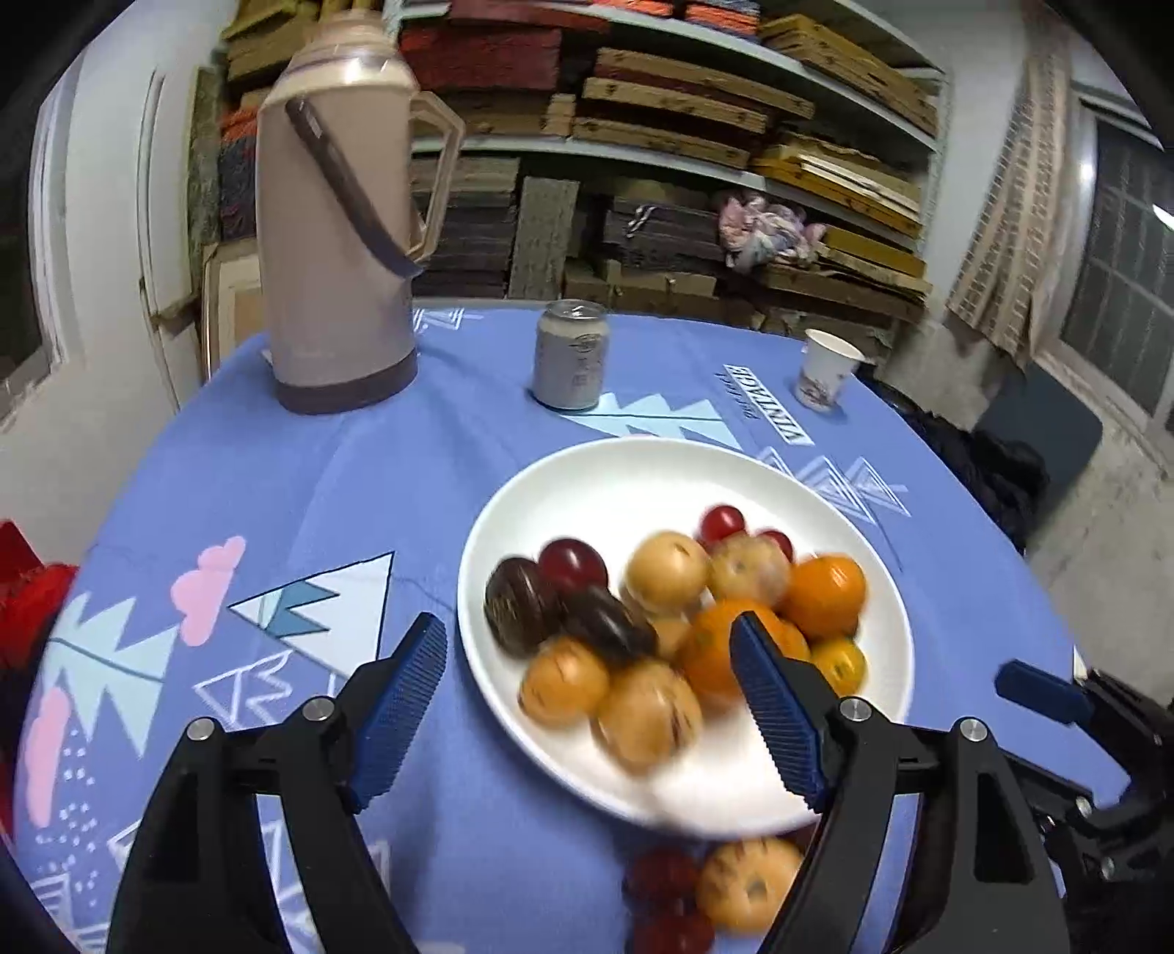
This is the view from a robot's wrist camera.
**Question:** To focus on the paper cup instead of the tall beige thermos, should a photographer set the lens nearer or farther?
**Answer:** farther

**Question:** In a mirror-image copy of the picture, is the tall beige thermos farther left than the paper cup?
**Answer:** no

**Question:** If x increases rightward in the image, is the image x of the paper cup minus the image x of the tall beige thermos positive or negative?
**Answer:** positive

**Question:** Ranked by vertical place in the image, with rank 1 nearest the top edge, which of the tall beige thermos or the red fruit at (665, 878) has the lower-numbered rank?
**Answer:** the tall beige thermos

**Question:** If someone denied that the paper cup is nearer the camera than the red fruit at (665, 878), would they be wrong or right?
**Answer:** right

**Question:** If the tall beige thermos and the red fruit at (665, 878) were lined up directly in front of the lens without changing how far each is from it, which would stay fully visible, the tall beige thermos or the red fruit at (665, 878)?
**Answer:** the red fruit

